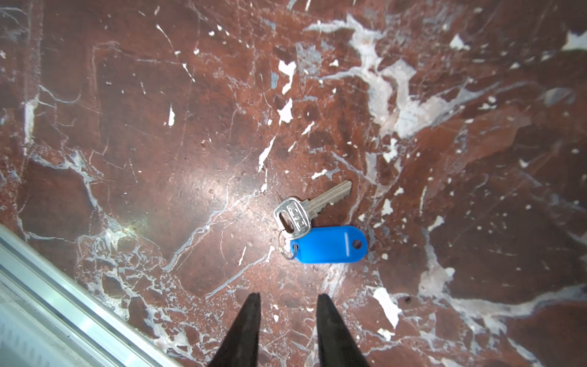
Input: To put the keys @ (312, 203) at the aluminium rail @ (63, 302), which way in the frame must it move? Pick up or down.
a. up b. down
Output: b. down
Input: Quick one: is the aluminium rail @ (63, 302) right or left of the gripper in the frame?
a. left b. right
Output: a. left
Input: Which horizontal direction does the aluminium rail @ (63, 302) take toward the blue tag @ (330, 245) in this image, right or left?
a. right b. left
Output: a. right
